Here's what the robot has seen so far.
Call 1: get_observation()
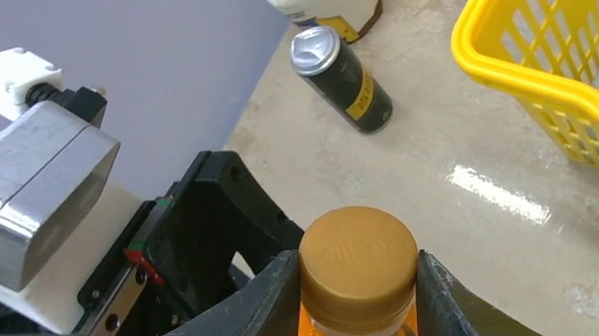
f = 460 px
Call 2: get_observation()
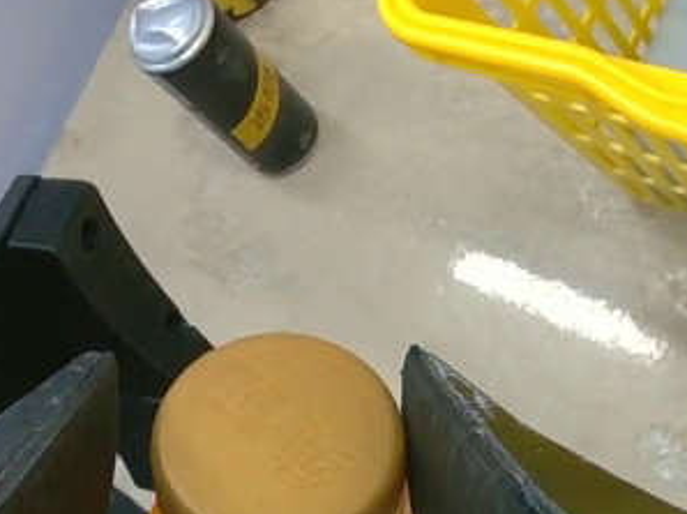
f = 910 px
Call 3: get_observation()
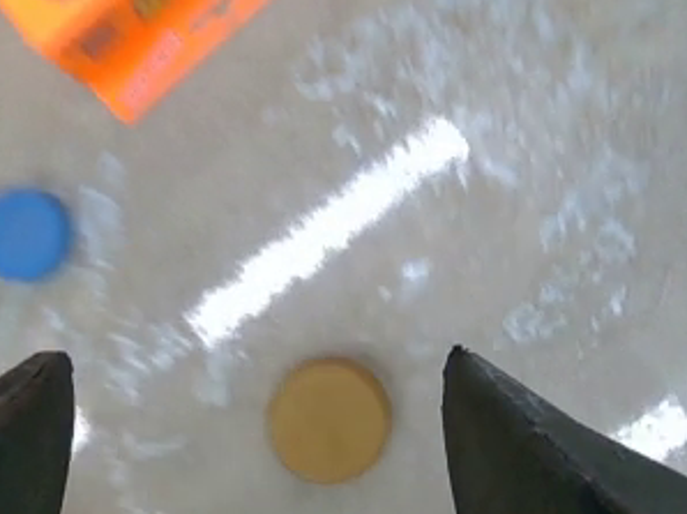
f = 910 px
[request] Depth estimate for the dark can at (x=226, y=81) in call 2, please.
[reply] Its depth is about 20.5 in.
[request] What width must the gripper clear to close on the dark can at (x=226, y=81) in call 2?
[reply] Roughly 2.0 in.
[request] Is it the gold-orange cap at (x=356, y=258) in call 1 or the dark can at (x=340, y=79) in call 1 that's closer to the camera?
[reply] The gold-orange cap.
